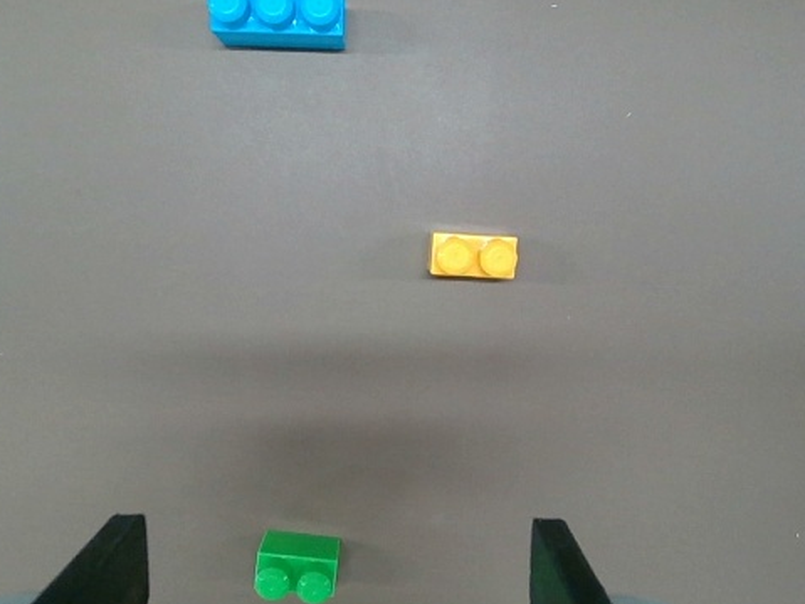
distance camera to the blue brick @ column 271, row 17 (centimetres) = 45.0
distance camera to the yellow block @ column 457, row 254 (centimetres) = 47.1
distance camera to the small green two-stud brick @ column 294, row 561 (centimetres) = 50.0
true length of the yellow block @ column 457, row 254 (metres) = 0.062
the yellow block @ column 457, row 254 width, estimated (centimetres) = 3.1
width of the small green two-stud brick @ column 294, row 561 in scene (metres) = 0.061
